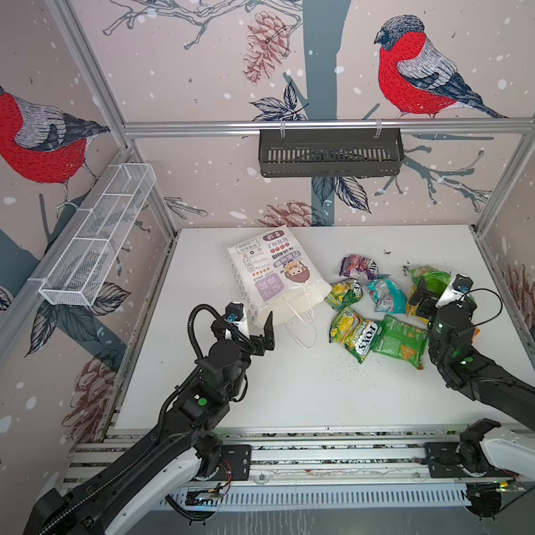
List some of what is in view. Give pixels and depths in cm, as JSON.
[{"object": "aluminium frame crossbar", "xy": [375, 128], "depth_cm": 91.7}, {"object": "black hanging basket", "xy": [280, 154], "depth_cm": 95.0}, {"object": "white wire mesh basket", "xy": [131, 183], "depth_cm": 93.3}]
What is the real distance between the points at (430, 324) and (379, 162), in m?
0.48
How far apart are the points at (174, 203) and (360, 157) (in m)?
0.68
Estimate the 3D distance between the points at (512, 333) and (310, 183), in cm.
78.6
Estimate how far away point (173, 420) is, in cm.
55.5
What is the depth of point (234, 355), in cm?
58.8
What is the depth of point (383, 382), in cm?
86.5
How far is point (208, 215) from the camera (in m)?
1.22
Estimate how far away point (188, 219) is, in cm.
123.3
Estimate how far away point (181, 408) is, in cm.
57.9
